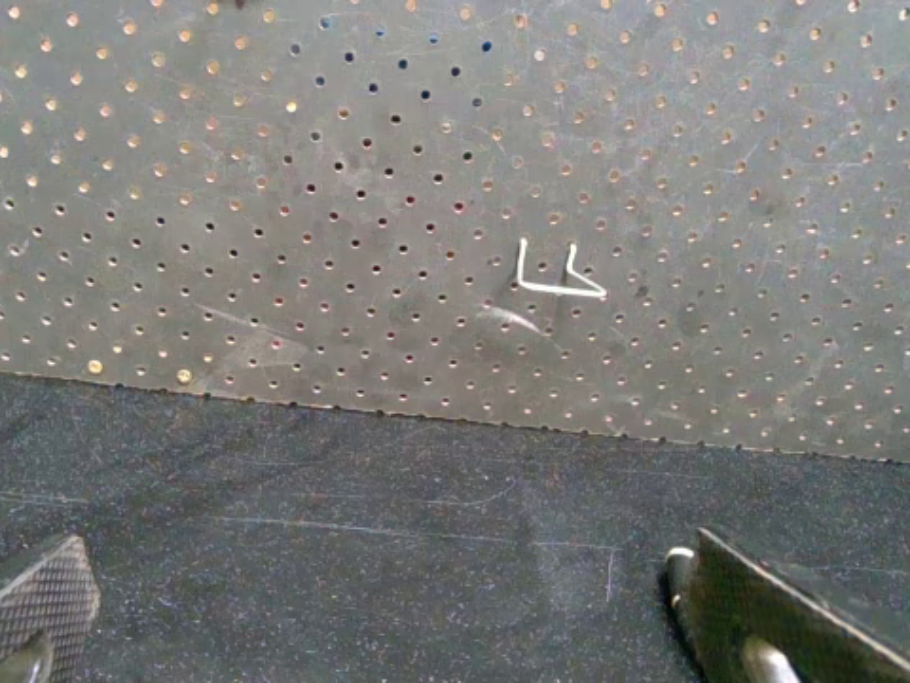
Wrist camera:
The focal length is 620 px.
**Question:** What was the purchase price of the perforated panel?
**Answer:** The photo cannot show that.

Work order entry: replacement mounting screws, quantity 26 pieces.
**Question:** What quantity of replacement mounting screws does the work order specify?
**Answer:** The work order specifies 26 pieces.

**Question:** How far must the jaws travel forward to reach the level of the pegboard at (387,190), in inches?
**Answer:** 10.1 inches.

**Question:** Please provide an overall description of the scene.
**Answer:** A grey panel covered with many small holes fills the upper part of the view, and a bent white wire piece is attached to it. Below the panel is a dark, speckled surface with several light scratches. Parts of two dark gripper fingers are visible at the lower left and lower right.

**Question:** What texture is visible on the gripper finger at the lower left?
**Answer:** It has a fine, crosshatched texture.

